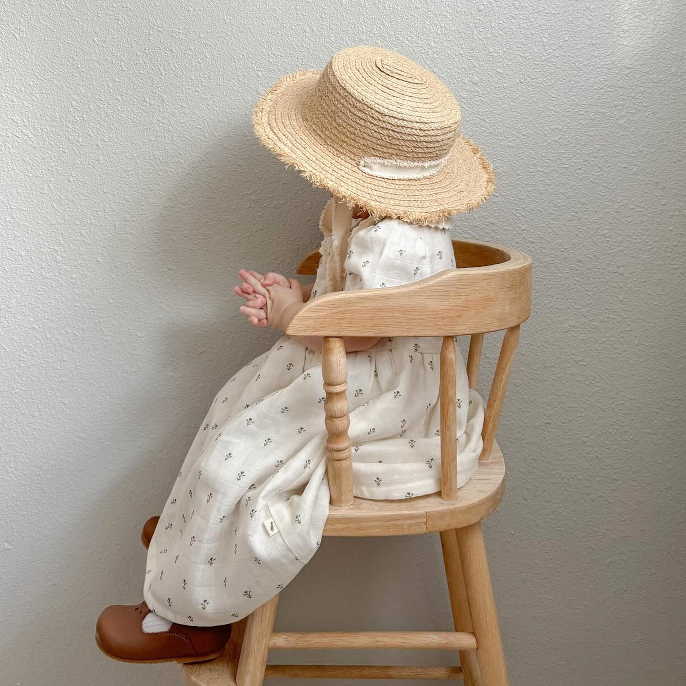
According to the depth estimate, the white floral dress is 1.25 meters from the camera.
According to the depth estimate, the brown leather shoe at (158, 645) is 1.26 meters from the camera.
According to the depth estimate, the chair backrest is 1.14 meters from the camera.
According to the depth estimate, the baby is 1.28 meters from the camera.
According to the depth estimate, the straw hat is 1.21 meters from the camera.
